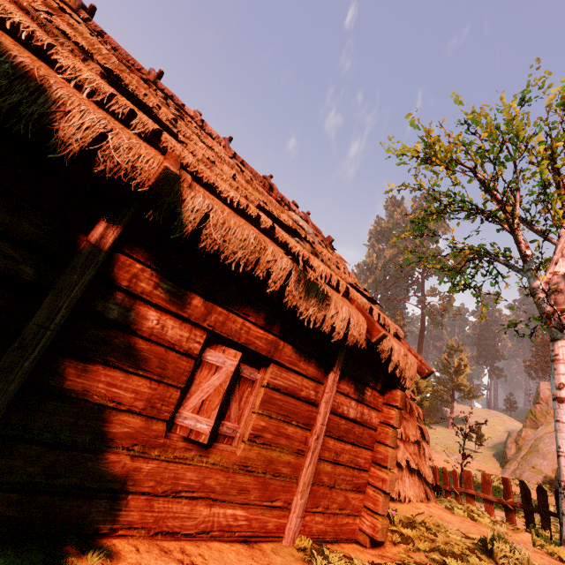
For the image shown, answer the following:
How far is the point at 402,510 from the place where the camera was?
6.26m

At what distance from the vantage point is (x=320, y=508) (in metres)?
4.55

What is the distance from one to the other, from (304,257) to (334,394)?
2407 mm

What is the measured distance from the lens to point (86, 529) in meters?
2.66

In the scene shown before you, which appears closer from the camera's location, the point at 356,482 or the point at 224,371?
the point at 224,371

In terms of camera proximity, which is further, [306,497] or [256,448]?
[306,497]

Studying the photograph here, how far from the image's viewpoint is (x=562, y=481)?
7.40 metres

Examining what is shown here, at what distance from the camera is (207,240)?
10.8 ft

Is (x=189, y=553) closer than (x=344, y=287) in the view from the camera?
Yes

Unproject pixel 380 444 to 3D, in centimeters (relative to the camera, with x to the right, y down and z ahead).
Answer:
(192, 319, 556)

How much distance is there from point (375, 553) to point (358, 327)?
3.87m

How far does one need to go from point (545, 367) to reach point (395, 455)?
254 feet

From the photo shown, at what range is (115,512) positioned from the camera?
2814 millimetres

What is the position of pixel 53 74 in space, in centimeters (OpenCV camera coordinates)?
(-221, -200, 272)

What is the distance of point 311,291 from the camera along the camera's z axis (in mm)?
4273

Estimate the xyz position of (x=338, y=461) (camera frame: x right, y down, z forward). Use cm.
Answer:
(98, 311, 492)

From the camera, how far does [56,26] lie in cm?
368

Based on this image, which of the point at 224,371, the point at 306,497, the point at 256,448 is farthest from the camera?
the point at 306,497

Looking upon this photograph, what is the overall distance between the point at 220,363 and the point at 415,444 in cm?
663

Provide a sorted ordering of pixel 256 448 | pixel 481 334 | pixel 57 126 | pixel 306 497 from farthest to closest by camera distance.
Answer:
pixel 481 334 → pixel 306 497 → pixel 256 448 → pixel 57 126

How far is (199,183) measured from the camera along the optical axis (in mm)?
3912

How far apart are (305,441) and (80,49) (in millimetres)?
6583

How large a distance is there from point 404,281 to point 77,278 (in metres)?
78.2
